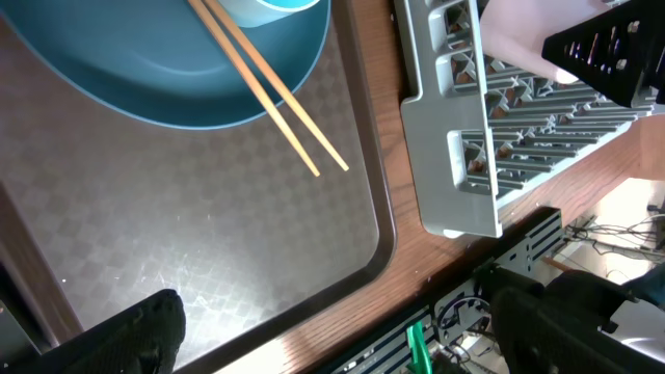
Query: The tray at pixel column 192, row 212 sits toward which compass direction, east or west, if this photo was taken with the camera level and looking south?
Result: east
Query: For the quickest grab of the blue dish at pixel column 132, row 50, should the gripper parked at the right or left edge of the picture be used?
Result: left
